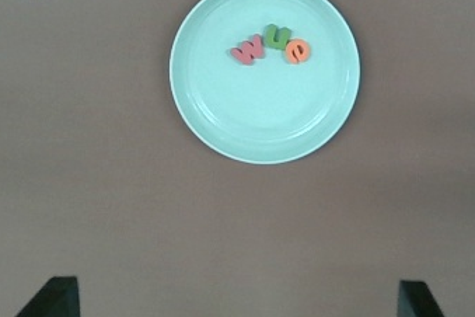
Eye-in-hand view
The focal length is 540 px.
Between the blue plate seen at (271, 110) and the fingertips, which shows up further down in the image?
the fingertips
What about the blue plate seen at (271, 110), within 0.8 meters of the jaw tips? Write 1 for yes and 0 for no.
1
